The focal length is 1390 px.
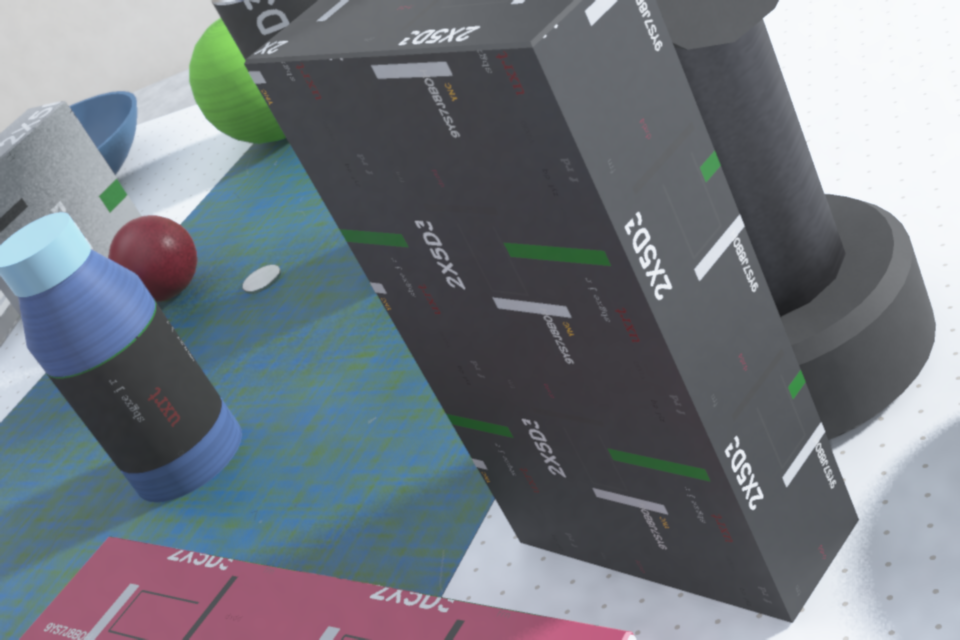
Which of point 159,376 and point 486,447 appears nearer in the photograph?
point 486,447

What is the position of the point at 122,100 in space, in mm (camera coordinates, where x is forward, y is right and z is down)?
(830, -213, -131)

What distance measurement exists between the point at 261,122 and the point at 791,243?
1.320 feet

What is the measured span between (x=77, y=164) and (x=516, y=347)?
0.40 meters

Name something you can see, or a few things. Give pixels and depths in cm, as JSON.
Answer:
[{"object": "box", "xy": [570, 281], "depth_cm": 30.0}, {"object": "bottle", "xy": [117, 361], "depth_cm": 47.5}]

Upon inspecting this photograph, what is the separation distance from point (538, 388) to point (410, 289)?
1.58 inches

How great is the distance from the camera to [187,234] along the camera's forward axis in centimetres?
63.5

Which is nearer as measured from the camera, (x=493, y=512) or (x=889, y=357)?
(x=889, y=357)

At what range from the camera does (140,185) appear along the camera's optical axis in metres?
0.78

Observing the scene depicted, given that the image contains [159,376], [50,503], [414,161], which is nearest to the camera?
[414,161]

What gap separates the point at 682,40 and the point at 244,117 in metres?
0.43

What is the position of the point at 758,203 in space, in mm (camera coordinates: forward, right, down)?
(361, 72, -30)

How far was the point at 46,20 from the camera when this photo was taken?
383.6 cm

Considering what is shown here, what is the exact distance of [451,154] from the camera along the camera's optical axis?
296mm

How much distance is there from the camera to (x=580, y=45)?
26.6cm

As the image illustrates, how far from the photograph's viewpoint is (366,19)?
1.010 feet

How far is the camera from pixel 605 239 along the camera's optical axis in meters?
0.28

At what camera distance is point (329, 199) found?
1.116 ft
